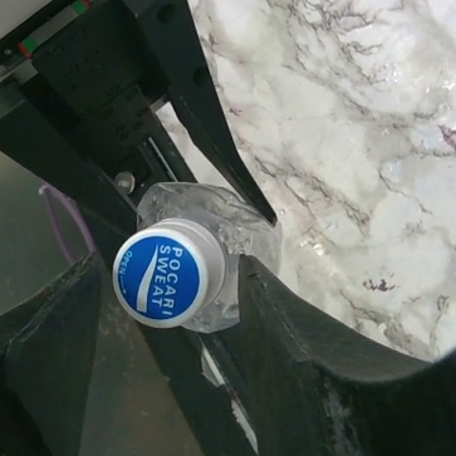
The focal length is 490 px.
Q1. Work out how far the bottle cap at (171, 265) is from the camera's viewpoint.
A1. 13.9 cm, roughly.

